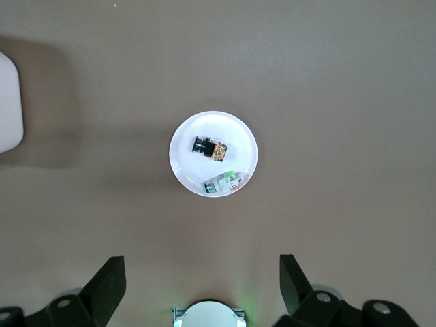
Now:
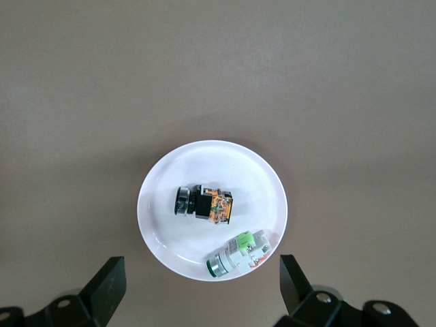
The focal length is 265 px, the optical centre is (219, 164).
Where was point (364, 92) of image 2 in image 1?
[314, 100]
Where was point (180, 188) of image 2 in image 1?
[197, 137]
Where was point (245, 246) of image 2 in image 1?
[229, 177]
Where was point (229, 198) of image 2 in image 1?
[225, 147]
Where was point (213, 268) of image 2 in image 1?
[208, 187]
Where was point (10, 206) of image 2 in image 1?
[92, 130]
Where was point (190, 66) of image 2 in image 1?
[216, 66]
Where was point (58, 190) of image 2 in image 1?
[123, 126]
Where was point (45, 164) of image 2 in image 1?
[119, 108]
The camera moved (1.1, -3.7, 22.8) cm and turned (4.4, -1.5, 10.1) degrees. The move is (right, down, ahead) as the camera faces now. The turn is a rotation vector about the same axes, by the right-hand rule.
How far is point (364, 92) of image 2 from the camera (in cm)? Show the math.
In image 1: (314, 100)
Lens distortion: small
Without the rotation = (314, 100) rotated by (-4.4, 1.5, -10.1) degrees = (309, 105)
Shift in x = 309 - 364 = -55 px
Pixels from centre = 309 - 219 = 90 px
Depth = (focal length * move right - pixels from centre * move ahead) / shift = (265 * 1.1 - 90 * 22.8) / (-55) = (291.5 - 2052) / (-55) = -1760.5 / (-55) = 32.0 cm
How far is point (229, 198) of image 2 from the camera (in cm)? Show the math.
In image 1: (225, 147)
Lens distortion: small
Without the rotation = (225, 147) rotated by (-4.4, 1.5, -10.1) degrees = (231, 166)
Shift in y = 166 - 198 = -32 px
Pixels from centre = 166 - 164 = 2 px
Depth = (focal length * move down - pixels from centre * move ahead) / shift = (265 * (-3.7) - 2 * 22.8) / (-32) = (-980.5 - 45.6) / (-32) = -1026.1 / (-32) = 32.1 cm
